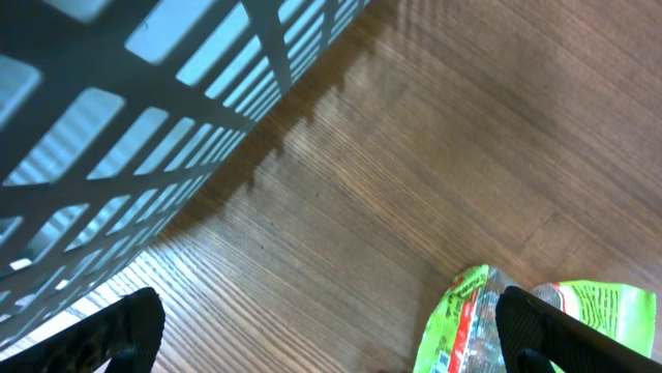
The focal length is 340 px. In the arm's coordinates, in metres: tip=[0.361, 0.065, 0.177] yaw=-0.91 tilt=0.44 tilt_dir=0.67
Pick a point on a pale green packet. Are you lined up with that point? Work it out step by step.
Pale green packet: at (612, 307)
Where the gripper would land: (331, 224)
Error right in the picture ≈ 0.226 m
Error up in the picture ≈ -0.063 m
Picture right, in the arm's axes = (cos(yaw), sin(yaw)) = (cos(-0.91), sin(-0.91)) = (0.614, -0.790)
Picture up, in the arm's axes = (-sin(yaw), cos(yaw)) = (0.790, 0.614)
Move = error right × picture right + error up × picture up = 0.226 × (0.614, -0.790) + (-0.063) × (0.790, 0.614) = (0.089, -0.217) m
Target = tip + move = (0.361, 0.065) + (0.089, -0.217) = (0.450, -0.152) m
Length of the move = √(0.089² + (-0.217)²) = 0.235 m
Lined up (within 0.02 m)? 0.235 ≥ 0.02, so no
